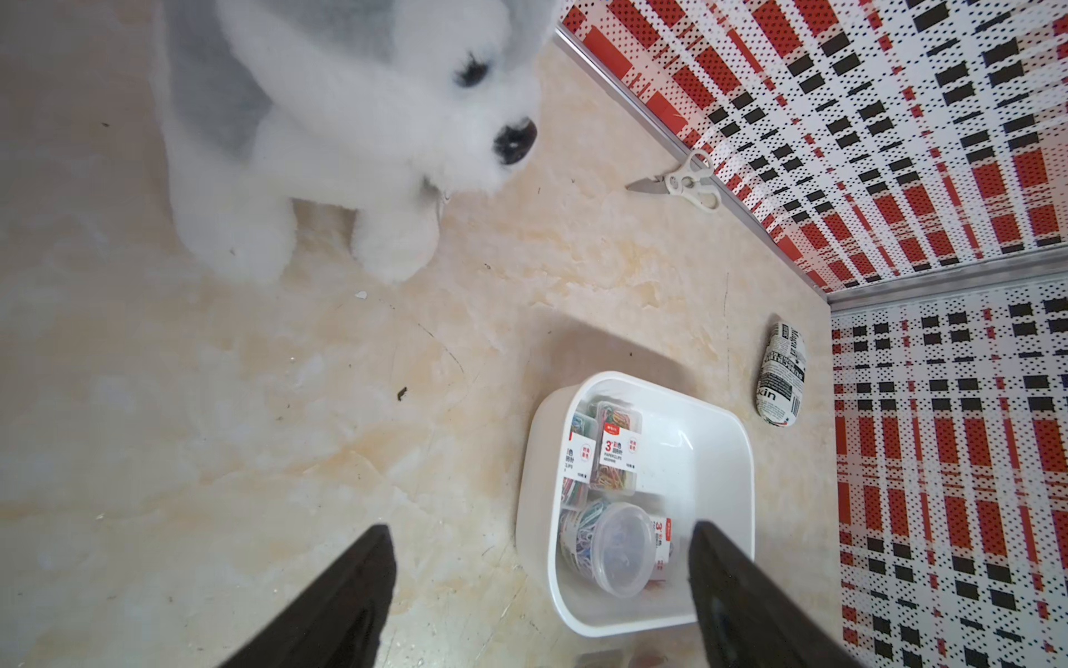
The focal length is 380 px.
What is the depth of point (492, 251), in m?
0.31
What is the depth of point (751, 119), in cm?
50.9
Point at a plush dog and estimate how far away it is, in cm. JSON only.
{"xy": [347, 145], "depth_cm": 12.7}
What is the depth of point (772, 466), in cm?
52.4
